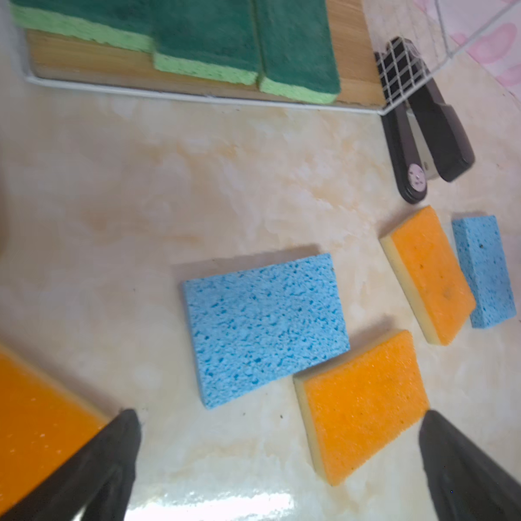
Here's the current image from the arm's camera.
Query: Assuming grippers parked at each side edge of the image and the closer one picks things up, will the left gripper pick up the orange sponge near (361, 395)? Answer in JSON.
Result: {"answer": "no"}
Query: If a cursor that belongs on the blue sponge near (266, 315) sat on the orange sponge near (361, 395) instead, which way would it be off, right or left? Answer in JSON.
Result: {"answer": "right"}
